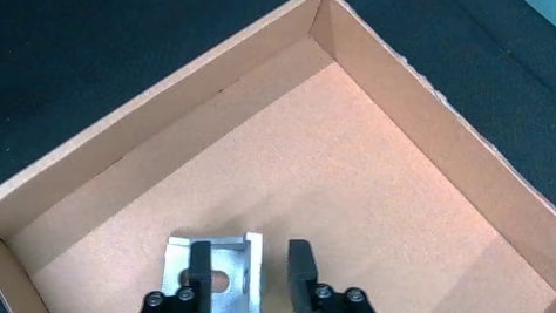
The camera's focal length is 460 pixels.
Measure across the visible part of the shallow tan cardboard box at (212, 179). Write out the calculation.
Real size ≈ 22.2 cm
Opposite edges: (10, 179), (525, 181)
Apparent size = √((525 - 10)² + (181 - 179)²) = 515 px
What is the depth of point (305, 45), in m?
0.269
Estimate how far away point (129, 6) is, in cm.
27.4
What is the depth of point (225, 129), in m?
0.243
